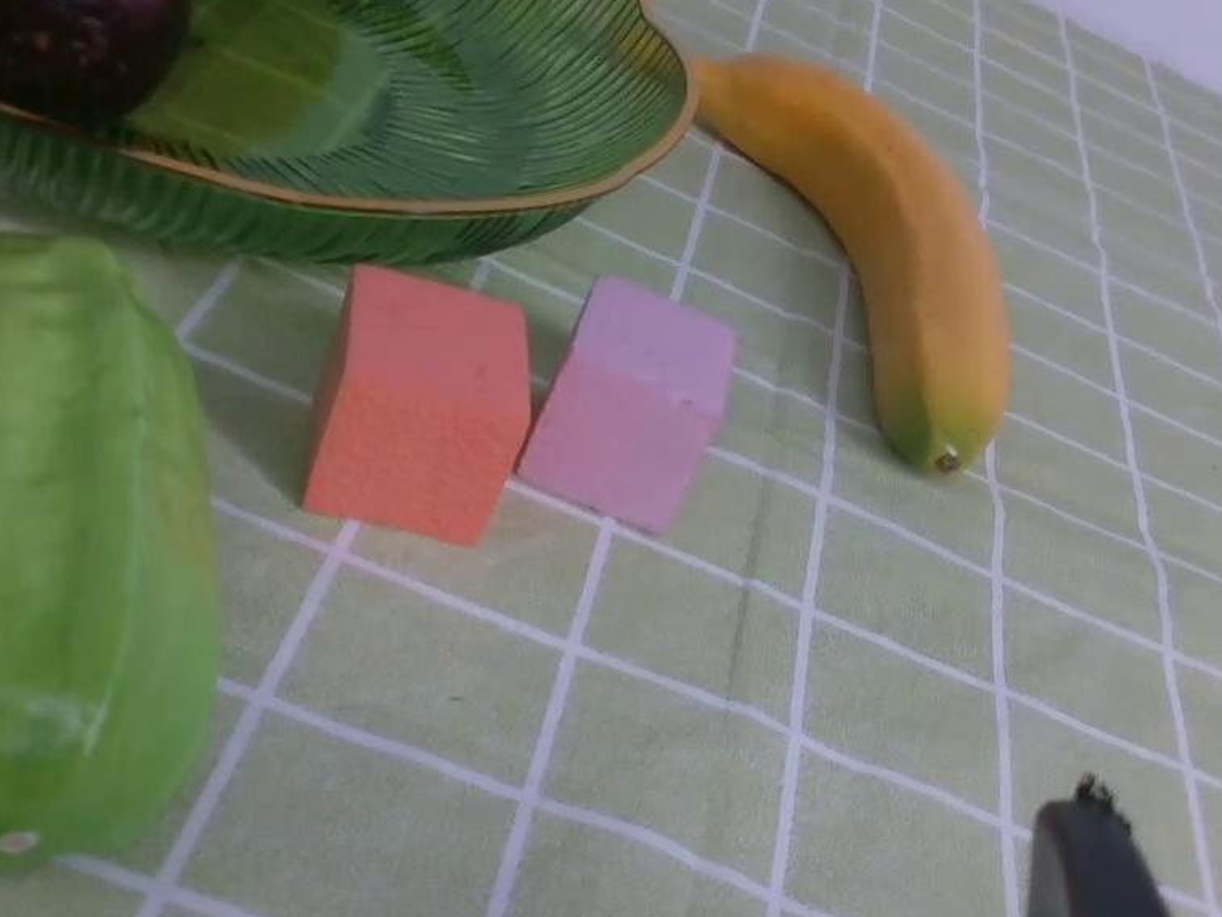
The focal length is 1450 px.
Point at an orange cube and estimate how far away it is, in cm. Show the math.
Pixel: (426, 373)
Opposite edges: (394, 527), (451, 285)
Size in pixels = sqrt((451 - 394)**2 + (527 - 285)**2) = 249 px
Physical size ~ 4.9 cm
Depth = focal length * physical size / size in pixels = 1450 * 4.9 / 249 = 28.5 cm
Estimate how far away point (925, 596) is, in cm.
33.6
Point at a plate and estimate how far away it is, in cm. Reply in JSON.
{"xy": [419, 97], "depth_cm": 40.9}
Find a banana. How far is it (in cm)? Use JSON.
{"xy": [790, 113], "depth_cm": 44.7}
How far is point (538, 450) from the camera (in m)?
0.305
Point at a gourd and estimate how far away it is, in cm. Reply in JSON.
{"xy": [26, 646], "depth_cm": 18.7}
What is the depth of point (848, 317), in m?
0.415
